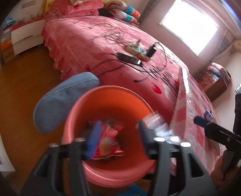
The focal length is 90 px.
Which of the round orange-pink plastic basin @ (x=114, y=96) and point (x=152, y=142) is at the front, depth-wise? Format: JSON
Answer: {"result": "point (x=152, y=142)"}
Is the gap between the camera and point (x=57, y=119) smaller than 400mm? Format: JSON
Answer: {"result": true}
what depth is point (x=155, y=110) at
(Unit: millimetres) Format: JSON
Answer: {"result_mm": 296}
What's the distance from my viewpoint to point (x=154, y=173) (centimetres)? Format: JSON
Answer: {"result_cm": 4.2}
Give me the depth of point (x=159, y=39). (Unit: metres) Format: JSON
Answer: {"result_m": 2.129}
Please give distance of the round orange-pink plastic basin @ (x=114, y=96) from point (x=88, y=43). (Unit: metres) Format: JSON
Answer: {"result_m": 0.336}
